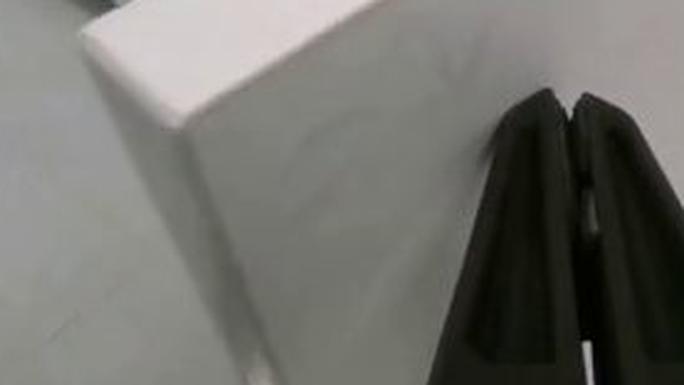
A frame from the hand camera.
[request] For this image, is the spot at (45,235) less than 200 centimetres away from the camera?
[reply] yes
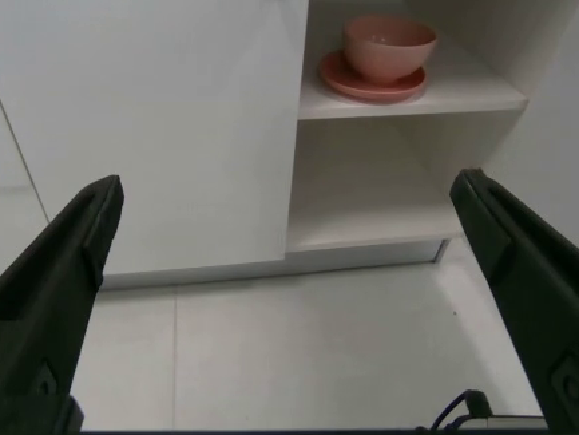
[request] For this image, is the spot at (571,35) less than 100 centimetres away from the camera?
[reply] yes
